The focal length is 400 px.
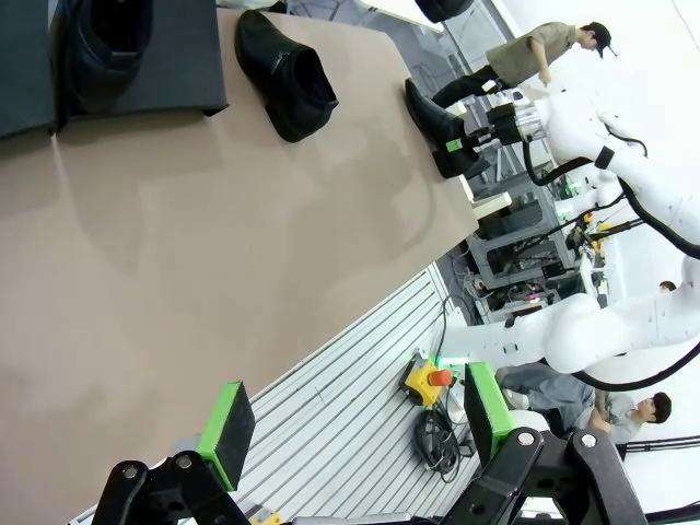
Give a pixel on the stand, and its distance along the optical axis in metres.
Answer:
[191, 56], 0.418 metres

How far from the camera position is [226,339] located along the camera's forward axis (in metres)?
0.460

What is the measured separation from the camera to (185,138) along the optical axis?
1.572 ft

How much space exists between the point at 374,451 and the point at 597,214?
2788mm

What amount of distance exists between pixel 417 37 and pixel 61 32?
13.076 feet

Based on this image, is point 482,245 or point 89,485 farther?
point 482,245

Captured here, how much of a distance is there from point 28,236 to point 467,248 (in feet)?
8.805

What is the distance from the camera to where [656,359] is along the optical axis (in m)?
2.340

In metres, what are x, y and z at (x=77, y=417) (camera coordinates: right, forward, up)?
(-0.276, 0.312, -0.149)

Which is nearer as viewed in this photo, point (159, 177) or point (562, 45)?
point (159, 177)

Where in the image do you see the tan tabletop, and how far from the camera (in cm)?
[198, 242], 46.3 cm

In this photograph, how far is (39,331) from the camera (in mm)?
306

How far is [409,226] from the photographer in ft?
2.589

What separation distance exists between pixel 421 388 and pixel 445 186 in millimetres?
484

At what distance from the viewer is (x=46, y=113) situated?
295 millimetres

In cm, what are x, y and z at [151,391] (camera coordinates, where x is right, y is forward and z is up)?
(-21.6, 37.8, -13.2)

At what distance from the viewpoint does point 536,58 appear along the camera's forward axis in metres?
2.280

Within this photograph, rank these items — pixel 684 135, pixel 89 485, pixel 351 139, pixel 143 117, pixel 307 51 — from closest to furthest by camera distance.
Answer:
pixel 89 485
pixel 143 117
pixel 307 51
pixel 351 139
pixel 684 135

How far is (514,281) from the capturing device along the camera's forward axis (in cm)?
258.5
